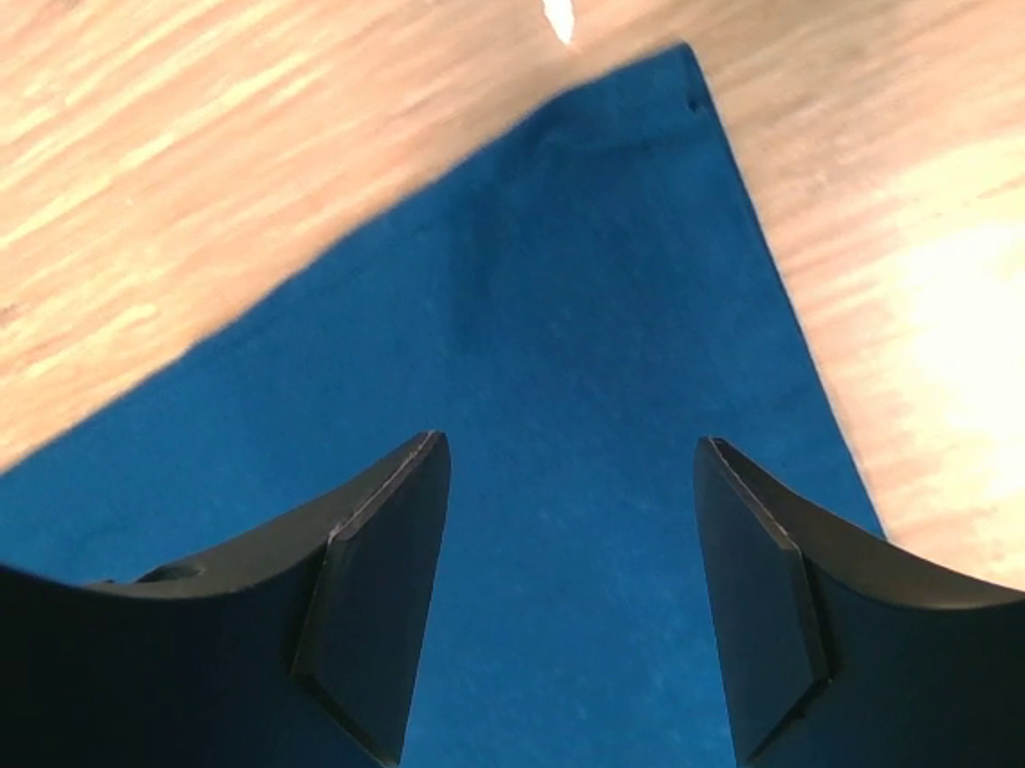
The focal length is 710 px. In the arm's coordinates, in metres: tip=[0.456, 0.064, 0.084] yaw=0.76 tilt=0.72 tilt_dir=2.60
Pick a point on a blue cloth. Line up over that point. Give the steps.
Blue cloth: at (571, 307)
Going straight down, the gripper lands at: (620, 391)
Error right in the picture ~ -0.015 m
Error up in the picture ~ 0.025 m
Picture right, in the arm's axes = (cos(yaw), sin(yaw)) = (cos(0.76), sin(0.76)) = (0.725, 0.689)
Picture up, in the arm's axes = (-sin(yaw), cos(yaw)) = (-0.689, 0.725)
Move = error right * picture right + error up * picture up = -0.015 * (0.725, 0.689) + 0.025 * (-0.689, 0.725) = (-0.028, 0.008) m
Target = tip + move = (0.456, 0.064) + (-0.028, 0.008) = (0.428, 0.072) m
Distance to move = sqrt((-0.028)**2 + 0.008**2) = 0.029 m
Lined up before the move (within 0.02 m)? 0.029 >= 0.02, so no
